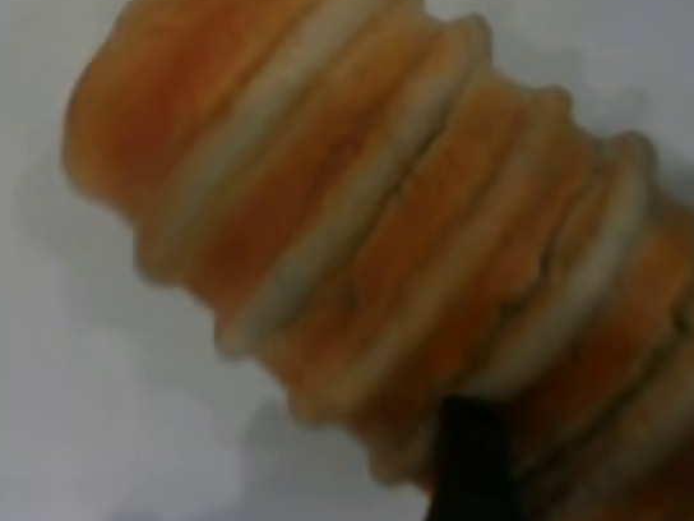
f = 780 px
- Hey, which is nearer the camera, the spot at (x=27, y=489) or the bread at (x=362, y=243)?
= bread at (x=362, y=243)
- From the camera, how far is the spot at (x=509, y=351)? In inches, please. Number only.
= 4.2
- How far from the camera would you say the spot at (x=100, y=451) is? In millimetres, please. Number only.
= 147
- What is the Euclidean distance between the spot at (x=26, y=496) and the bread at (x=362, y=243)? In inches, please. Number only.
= 3.4
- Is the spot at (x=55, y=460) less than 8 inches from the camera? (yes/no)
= Yes.
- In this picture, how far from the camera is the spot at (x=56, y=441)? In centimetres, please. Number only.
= 14.6
